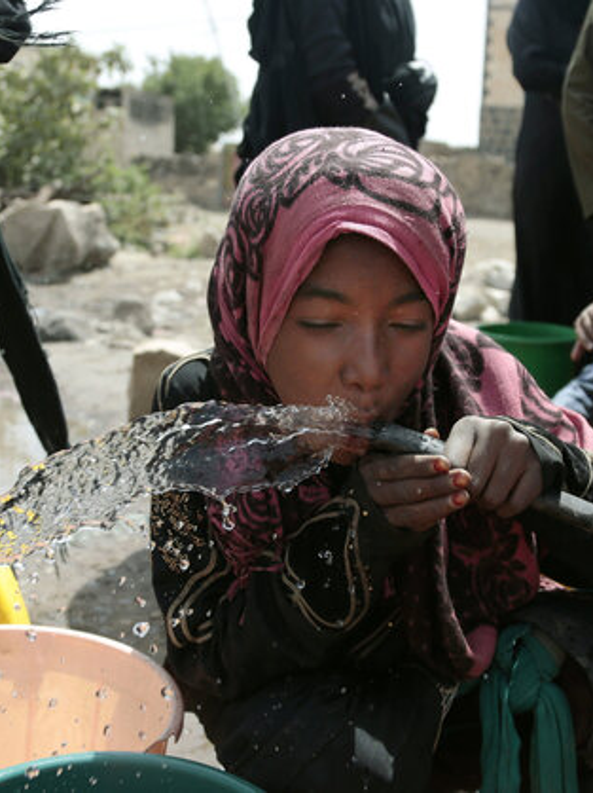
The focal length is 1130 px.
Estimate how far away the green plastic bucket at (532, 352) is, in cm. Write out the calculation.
Opposite edges: (481, 324), (554, 394)
Real span ≈ 29.8 cm
Span in the image = √((554 - 481)² + (394 - 324)²) = 101 px
Depth = focal length × real span / span in the image = 1130 × 29.8 / 101 = 333.4 cm
